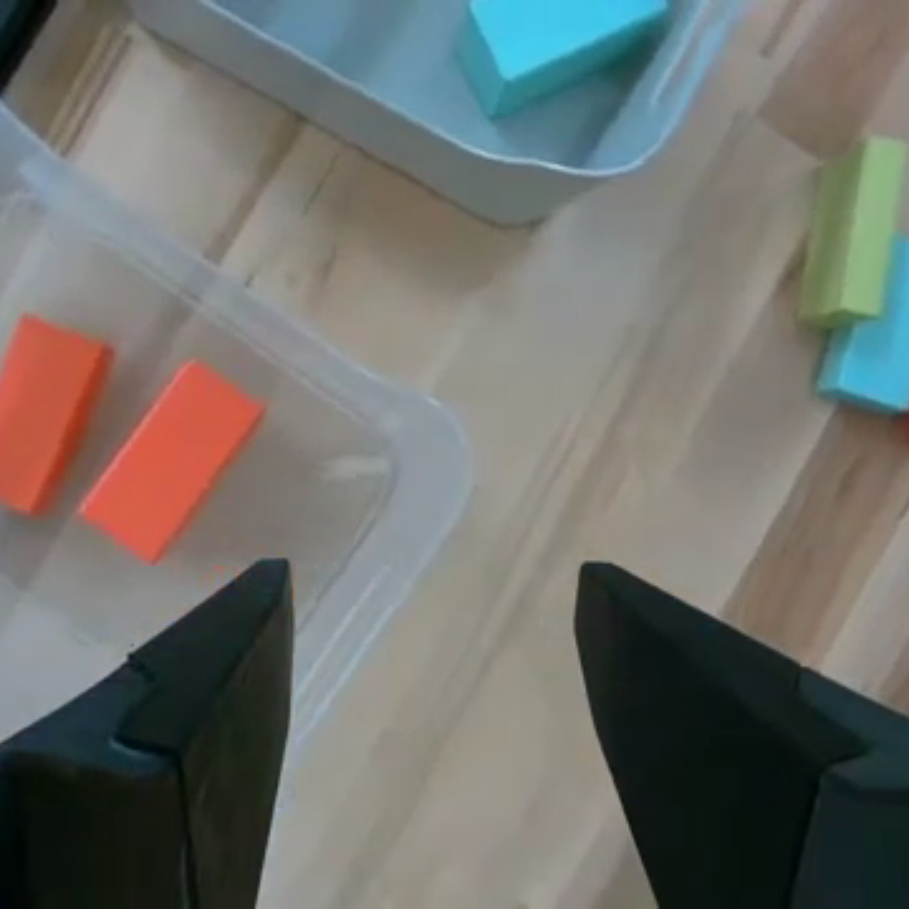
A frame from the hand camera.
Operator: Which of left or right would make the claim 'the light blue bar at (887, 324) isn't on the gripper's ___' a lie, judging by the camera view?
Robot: right
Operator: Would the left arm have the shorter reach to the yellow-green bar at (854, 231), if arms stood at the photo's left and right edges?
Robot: no
